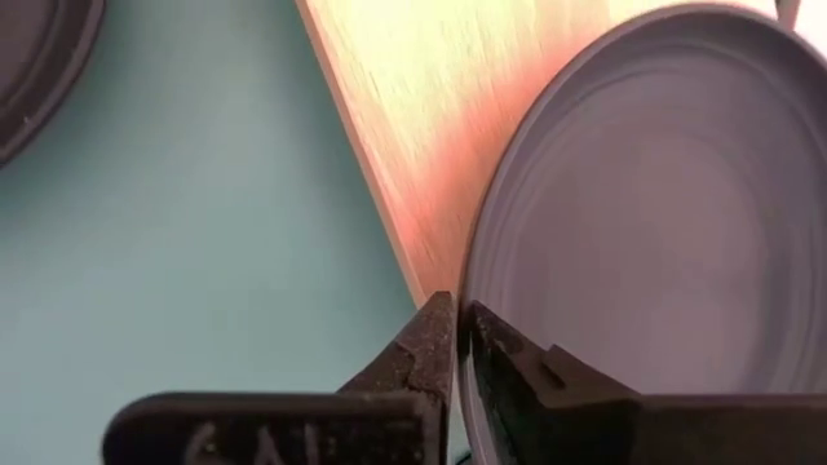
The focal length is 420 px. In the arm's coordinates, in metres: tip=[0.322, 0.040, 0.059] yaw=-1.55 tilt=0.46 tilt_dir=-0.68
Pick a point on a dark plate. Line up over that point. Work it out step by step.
Dark plate: pixel (47, 26)
Spot straight below the gripper: (397, 278)
Gap right in the image ≈ -0.109 m
Gap up in the image ≈ 0.078 m
Image right, in the arm's axes = (cos(yaw), sin(yaw)) = (cos(-1.55), sin(-1.55)) = (0.021, -1.000)
Image up, in the arm's axes = (-sin(yaw), cos(yaw)) = (1.000, 0.021)
Move = gap right * image right + gap up * image up = -0.109 * (0.021, -1.000) + 0.078 * (1.000, 0.021) = (0.076, 0.111) m
New position = tip + move = (0.322, 0.040) + (0.076, 0.111) = (0.398, 0.151) m
Distance to move = sqrt(0.076^2 + 0.111^2) = 0.135 m
Lined up before the move (within 0.02 m)? 0.135 >= 0.02, so no
